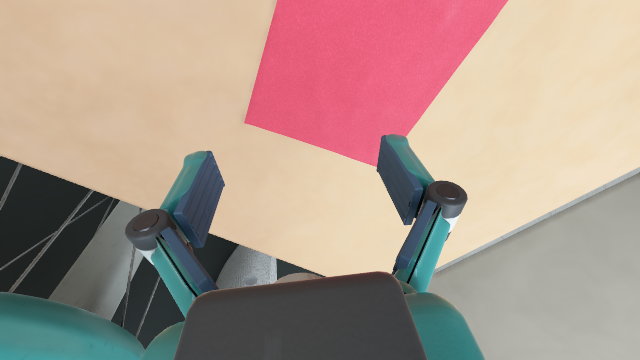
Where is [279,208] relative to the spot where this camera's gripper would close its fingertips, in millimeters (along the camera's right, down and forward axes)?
(-54, 55, 251)

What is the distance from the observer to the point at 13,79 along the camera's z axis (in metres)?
0.234

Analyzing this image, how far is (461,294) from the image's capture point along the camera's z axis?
205.8cm

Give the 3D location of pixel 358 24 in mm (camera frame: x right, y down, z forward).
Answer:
(37, -149, 231)

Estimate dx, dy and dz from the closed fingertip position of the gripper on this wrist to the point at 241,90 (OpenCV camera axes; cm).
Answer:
(-7.4, -8.7, 12.6)

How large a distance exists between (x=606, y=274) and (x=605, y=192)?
1.887 feet

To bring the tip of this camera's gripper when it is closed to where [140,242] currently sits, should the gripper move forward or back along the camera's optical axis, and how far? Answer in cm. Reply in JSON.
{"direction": "back", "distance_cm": 5.0}

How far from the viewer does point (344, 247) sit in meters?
0.478

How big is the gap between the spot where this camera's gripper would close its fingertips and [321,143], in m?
0.182

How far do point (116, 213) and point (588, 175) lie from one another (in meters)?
1.256

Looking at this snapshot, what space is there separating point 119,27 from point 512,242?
2.552 m

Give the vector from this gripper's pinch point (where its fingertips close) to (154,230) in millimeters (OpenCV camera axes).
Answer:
(-48, 28, -49)

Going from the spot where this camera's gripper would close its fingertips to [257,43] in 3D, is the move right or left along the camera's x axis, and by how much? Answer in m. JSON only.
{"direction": "left", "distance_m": 0.049}

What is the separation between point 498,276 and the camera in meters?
1.928

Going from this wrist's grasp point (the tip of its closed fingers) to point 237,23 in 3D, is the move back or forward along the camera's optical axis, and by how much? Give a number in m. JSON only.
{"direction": "forward", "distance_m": 0.086}

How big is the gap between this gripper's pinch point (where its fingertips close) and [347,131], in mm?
184

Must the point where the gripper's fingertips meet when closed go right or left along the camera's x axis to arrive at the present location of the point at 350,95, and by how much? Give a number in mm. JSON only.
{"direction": "right", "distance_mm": 46}

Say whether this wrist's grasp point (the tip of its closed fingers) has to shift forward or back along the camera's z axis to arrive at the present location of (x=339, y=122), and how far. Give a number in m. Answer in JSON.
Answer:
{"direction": "forward", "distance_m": 0.161}

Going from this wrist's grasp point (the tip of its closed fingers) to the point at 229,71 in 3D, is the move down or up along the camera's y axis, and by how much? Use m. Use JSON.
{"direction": "up", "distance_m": 0.102}

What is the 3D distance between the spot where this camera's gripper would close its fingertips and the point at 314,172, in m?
0.210
